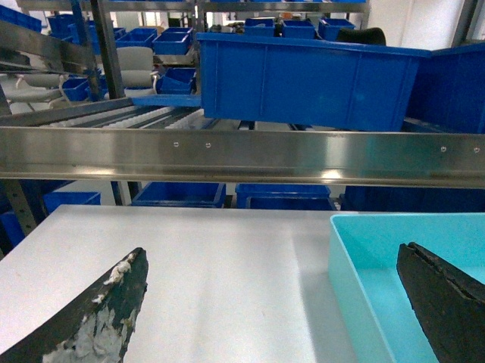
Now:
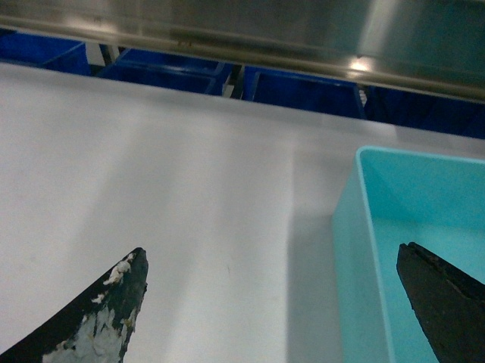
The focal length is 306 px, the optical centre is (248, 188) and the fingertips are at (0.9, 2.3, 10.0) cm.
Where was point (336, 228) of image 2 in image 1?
[332, 278]
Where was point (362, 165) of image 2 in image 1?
[337, 227]
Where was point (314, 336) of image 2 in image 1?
[334, 349]
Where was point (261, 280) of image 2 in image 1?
[287, 317]
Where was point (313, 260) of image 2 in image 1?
[321, 301]
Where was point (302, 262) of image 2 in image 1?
[314, 303]
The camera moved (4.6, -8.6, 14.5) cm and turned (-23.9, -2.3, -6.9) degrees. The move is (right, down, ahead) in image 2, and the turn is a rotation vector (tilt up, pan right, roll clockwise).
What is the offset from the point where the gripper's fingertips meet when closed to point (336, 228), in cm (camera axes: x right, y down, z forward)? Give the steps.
Match in image 1: (332, 278)
Lens distortion: small
Without the rotation = (332, 278) rotated by (23.9, 2.3, 6.9) degrees = (338, 158)
Shift in y = 158 - 228 = -70 px
Pixels from centre = 158 - 188 = -30 px
Depth = (focal length * move down - pixels from centre * move ahead) / shift = (306 * (-8.6) - (-30) * 14.5) / (-70) = (-2631.6 - (-435)) / (-70) = -2196.6 / (-70) = 31.4 cm
Right of the camera = (x - centre x) * depth / focal length = (336 - 248) * 31.4 / 306 = 9.0 cm
Down from the camera = (y - centre y) * depth / focal length = (228 - 188) * 31.4 / 306 = 4.1 cm
From the fingertips = (right, down, depth) - fingertips = (9.0, 4.1, 31.4) - (0.9, 2.3, 10.0) = (8.1, 1.8, 21.4) cm
Between the fingers? no
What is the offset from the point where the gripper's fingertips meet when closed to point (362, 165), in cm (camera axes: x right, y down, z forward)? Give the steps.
Match in image 1: (337, 227)
Lens distortion: small
Without the rotation = (337, 227) rotated by (23.9, 2.3, 6.9) degrees = (356, 109)
Shift in y = 109 - 165 = -56 px
Pixels from centre = 109 - 188 = -79 px
Depth = (focal length * move down - pixels from centre * move ahead) / shift = (306 * (-8.6) - (-79) * 14.5) / (-56) = (-2631.6 - (-1145.5)) / (-56) = -1486.1 / (-56) = 26.5 cm
Right of the camera = (x - centre x) * depth / focal length = (362 - 248) * 26.5 / 306 = 9.9 cm
Down from the camera = (y - centre y) * depth / focal length = (165 - 188) * 26.5 / 306 = -2.0 cm
From the fingertips = (right, down, depth) - fingertips = (9.9, -2.0, 26.5) - (0.9, 2.3, 10.0) = (9.0, -4.3, 16.5) cm
Between the fingers? no
